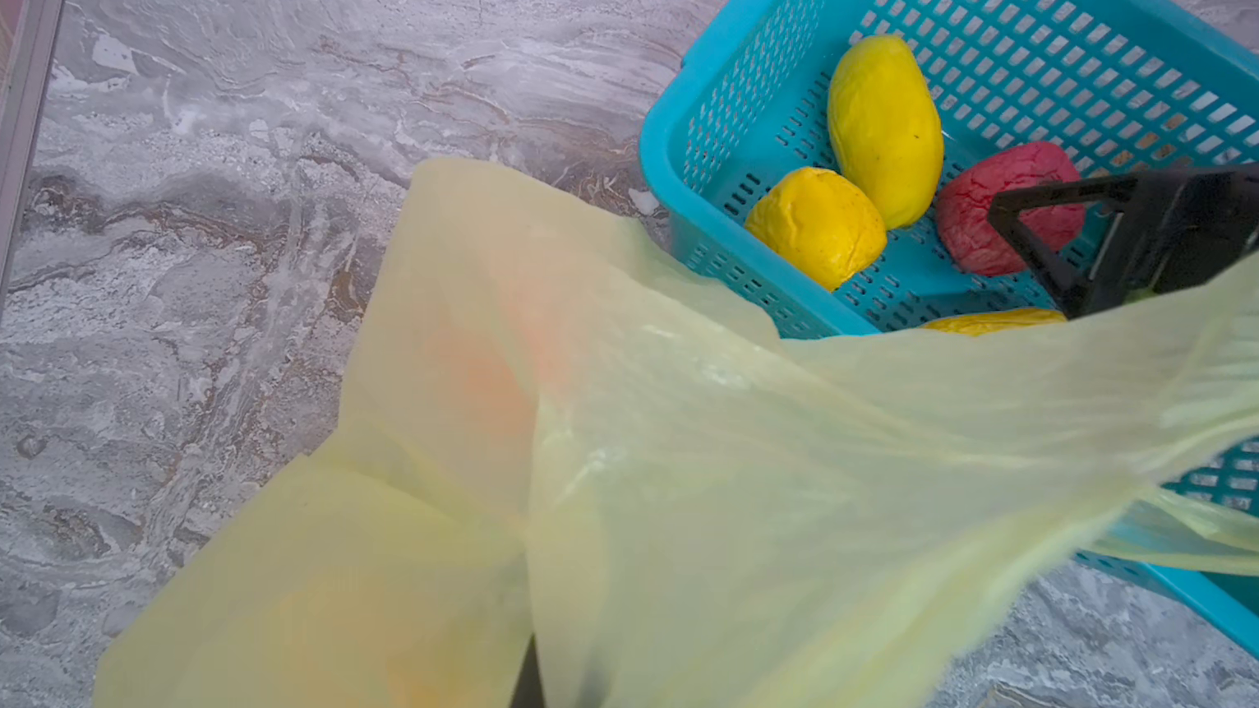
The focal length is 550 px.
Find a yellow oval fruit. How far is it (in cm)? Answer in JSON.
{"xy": [884, 124], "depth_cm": 32.4}
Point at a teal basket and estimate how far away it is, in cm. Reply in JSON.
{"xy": [1054, 52], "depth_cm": 32.2}
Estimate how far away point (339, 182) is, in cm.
34.7
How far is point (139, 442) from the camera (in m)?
0.300
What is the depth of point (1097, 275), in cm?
23.8
